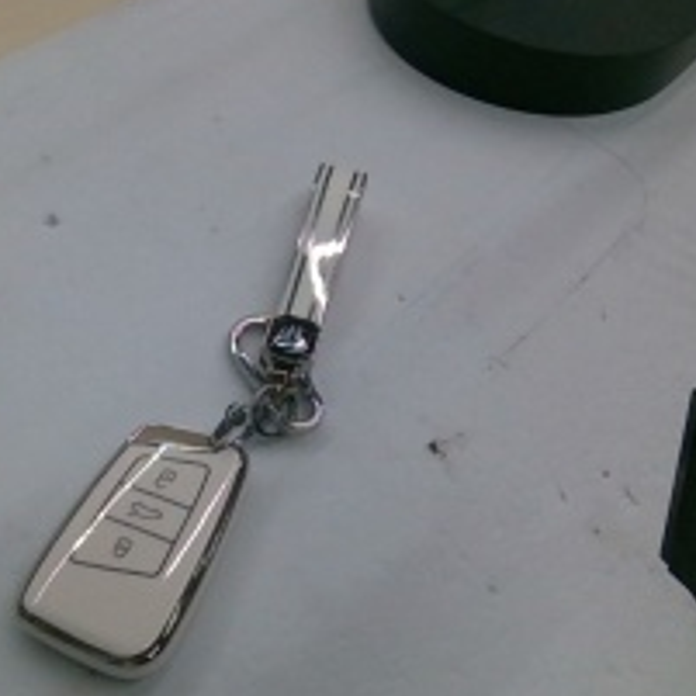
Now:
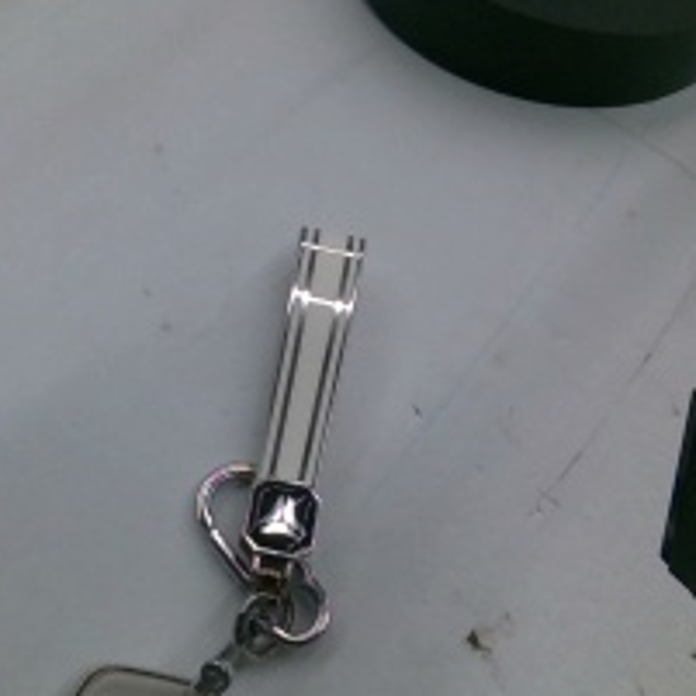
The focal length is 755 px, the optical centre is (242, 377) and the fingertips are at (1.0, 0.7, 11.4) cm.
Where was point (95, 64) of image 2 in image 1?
[174, 62]
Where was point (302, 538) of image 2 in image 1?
[306, 352]
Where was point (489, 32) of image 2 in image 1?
[471, 51]
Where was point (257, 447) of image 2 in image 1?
[276, 308]
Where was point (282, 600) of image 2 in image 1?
[288, 397]
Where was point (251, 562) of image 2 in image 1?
[266, 368]
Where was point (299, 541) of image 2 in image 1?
[304, 353]
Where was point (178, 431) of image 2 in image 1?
[217, 293]
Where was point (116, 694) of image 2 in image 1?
[159, 438]
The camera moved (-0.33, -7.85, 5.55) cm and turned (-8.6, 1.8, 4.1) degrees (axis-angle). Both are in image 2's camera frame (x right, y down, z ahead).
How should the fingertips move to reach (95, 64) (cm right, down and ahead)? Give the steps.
Match in image 1: (174, 62)
Lens distortion: small
With the camera's turn undone = (174, 62) rotated by (8.6, -1.8, -4.1) degrees = (115, -75)
Parallax in y = -75 - 64 = -139 px
Pixels from centre = -75 - 377 = -452 px
Depth = (focal length * move down - pixels from centre * move ahead) / parallax = (755 * (-7.85) - (-452) * 5.55) / (-139) = (-5926.75 - (-2508.6)) / (-139) = -3418.15 / (-139) = 24.6 cm
Right of the camera = (x - centre x) * depth / focal length = (95 - 242) * 24.6 / 755 = -4.8 cm
Down from the camera = (y - centre y) * depth / focal length = (64 - 377) * 24.6 / 755 = -10.2 cm
From the fingertips = (right, down, depth) - fingertips = (-4.8, -10.2, 24.6) - (1.0, 0.7, 11.4) = (-5.8, -10.9, 13.2) cm
Between the fingers? no
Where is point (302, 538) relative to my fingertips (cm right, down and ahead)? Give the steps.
Match in image 1: (306, 352)
Lens distortion: small
With the camera's turn undone = (306, 352) rotated by (8.6, -1.8, -4.1) degrees = (277, 234)
Parallax in y = 234 - 538 = -304 px
Pixels from centre = 234 - 377 = -143 px
Depth = (focal length * move down - pixels from centre * move ahead) / parallax = (755 * (-7.85) - (-143) * 5.55) / (-304) = (-5926.75 - (-793.65)) / (-304) = -5133.1 / (-304) = 16.9 cm
Right of the camera = (x - centre x) * depth / focal length = (302 - 242) * 16.9 / 755 = 1.3 cm
Down from the camera = (y - centre y) * depth / focal length = (538 - 377) * 16.9 / 755 = 3.6 cm
From the fingertips = (right, down, depth) - fingertips = (1.3, 3.6, 16.9) - (1.0, 0.7, 11.4) = (0.3, 2.9, 5.5) cm
Between the fingers? no
